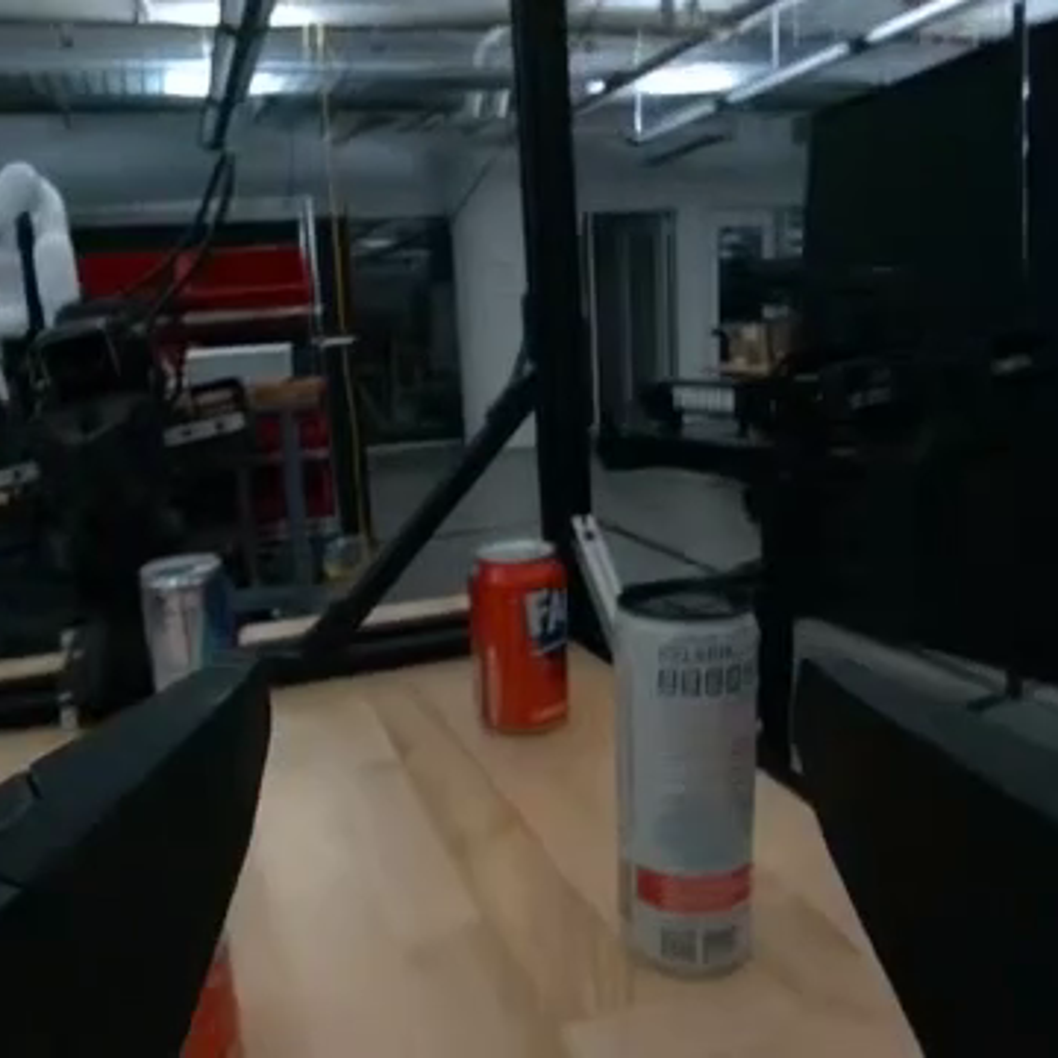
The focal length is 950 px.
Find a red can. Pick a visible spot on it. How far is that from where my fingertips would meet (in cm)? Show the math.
Where the fingertips would meet: at (544, 705), depth ≈ 11.0 cm
Red can: at (518, 583), depth ≈ 62.2 cm
Forward = object depth − fingertip depth = 62.2 − 11.0 = 51.2 cm
Right of the fingertips ≈ 3.1 cm
Down from the fingertips ≈ 1.0 cm
Straight-line distance = √(forward² + right² + down²) = √(51.2² + 3.1² + 1.0²) = 51.3 cm
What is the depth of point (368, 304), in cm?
450.1
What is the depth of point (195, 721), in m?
0.084
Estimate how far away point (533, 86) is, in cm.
75.0
